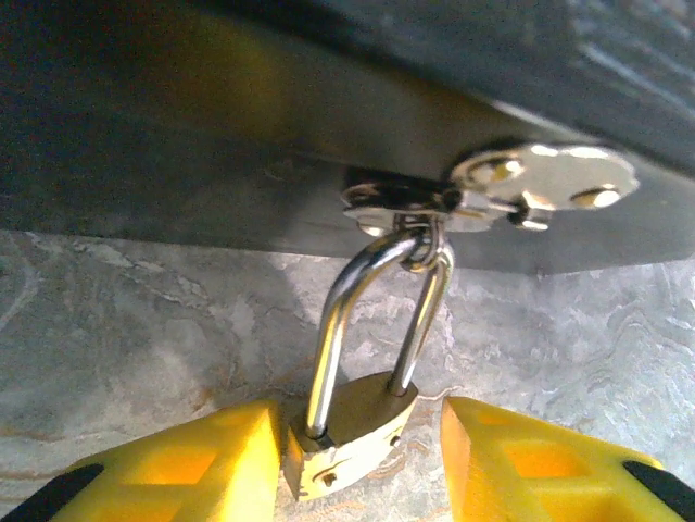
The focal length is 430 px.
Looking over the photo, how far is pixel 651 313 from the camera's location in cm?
20.1

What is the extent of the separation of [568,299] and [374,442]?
0.385ft

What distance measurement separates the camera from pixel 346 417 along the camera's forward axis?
0.287 feet

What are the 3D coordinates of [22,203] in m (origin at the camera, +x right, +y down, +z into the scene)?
(-0.052, -0.009, 0.066)

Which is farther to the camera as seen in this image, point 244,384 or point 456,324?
point 456,324

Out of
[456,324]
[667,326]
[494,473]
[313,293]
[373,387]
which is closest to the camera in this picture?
[494,473]

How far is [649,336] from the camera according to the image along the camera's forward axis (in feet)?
0.651

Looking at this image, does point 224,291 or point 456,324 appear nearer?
point 224,291

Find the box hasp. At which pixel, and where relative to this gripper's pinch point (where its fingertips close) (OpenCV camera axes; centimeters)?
(483,196), offset (1.2, -4.2, -5.0)

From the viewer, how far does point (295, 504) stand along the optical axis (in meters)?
0.105

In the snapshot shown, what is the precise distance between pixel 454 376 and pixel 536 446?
66 millimetres

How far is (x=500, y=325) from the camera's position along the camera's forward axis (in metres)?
0.148

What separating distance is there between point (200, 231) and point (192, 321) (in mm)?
26

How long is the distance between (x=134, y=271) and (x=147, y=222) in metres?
0.021

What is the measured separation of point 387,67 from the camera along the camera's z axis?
1.14 inches

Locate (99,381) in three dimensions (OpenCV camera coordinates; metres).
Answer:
(-0.052, 0.025, 0.087)

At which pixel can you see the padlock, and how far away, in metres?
(339, 444), 0.083 metres

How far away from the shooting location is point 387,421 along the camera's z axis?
0.089 meters

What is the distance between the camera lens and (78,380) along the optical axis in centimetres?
8.5
